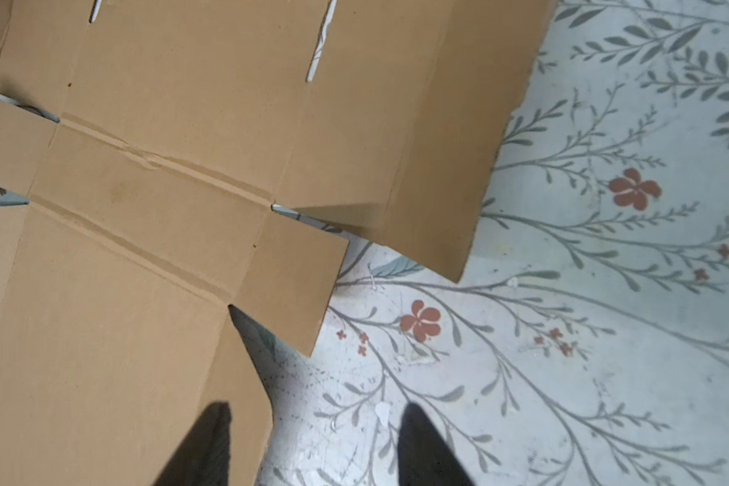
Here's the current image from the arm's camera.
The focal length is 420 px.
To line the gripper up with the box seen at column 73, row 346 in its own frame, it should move 0.130 metres to the left and 0.089 metres down.
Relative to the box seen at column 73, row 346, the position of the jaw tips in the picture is lower.
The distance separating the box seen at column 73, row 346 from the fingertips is 0.192 metres.
